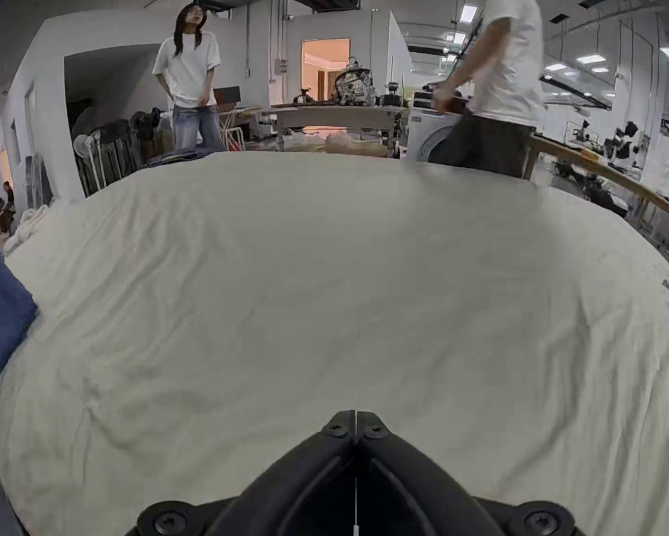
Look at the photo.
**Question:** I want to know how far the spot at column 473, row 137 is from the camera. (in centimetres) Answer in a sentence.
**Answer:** The camera is separated from the spot at column 473, row 137 by 91.7 centimetres.

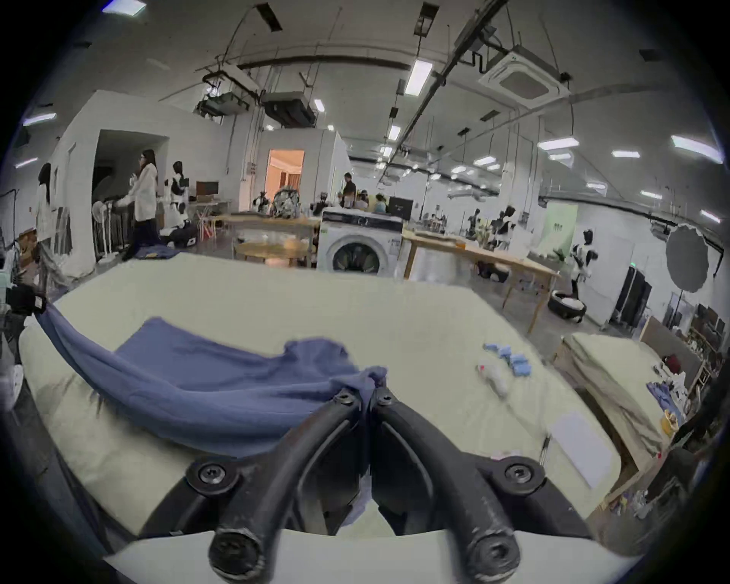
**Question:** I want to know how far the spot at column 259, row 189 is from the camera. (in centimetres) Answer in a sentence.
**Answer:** The camera is separated from the spot at column 259, row 189 by 561.6 centimetres.

